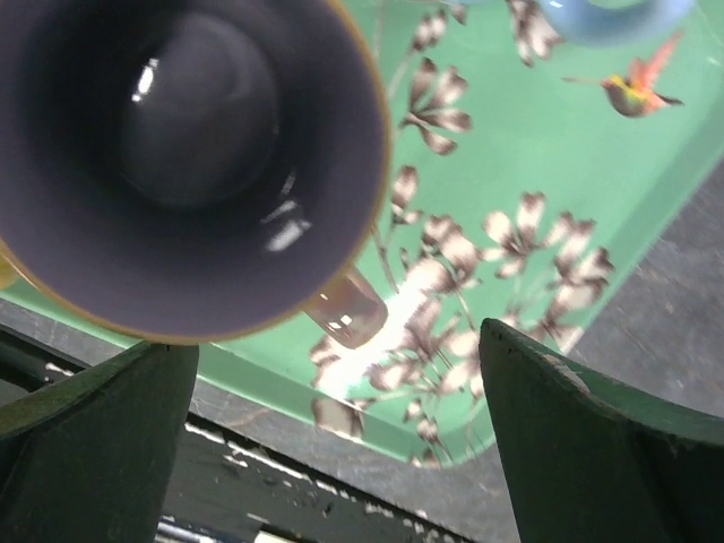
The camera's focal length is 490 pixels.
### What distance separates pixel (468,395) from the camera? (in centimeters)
approx. 31.1 centimeters

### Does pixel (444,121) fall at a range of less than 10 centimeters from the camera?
no

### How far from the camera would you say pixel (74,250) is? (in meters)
approx. 0.106 meters

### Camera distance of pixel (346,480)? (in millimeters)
approx. 309 millimeters

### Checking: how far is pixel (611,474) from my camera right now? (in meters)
approx. 0.078 meters

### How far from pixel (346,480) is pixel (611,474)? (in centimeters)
approx. 25.6 centimeters

